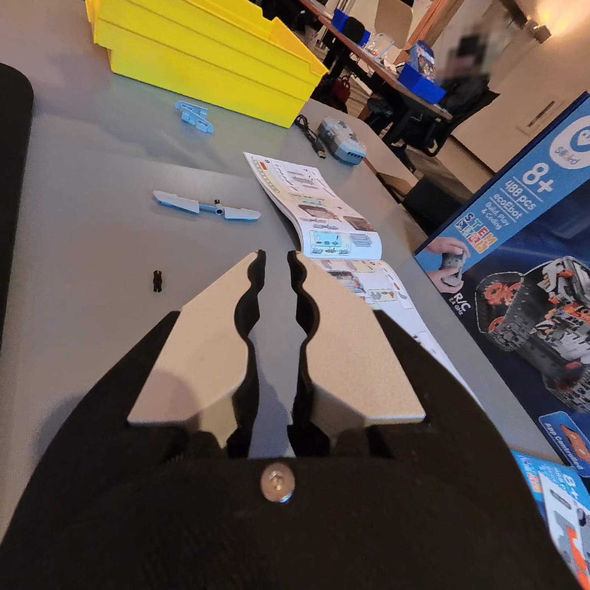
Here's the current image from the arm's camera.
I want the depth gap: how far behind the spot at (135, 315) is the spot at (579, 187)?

I'd say 9.6 centimeters.

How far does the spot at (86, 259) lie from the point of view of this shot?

Maybe 18.2 centimeters.

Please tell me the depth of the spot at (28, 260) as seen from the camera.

It's 16.5 centimeters away.

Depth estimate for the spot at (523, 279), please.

The camera is 31.5 centimeters from the spot at (523, 279).

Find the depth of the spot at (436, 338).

32.3 centimeters from the camera.

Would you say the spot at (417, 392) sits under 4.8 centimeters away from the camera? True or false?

false

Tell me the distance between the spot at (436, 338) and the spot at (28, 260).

It comes to 35.1 centimeters.

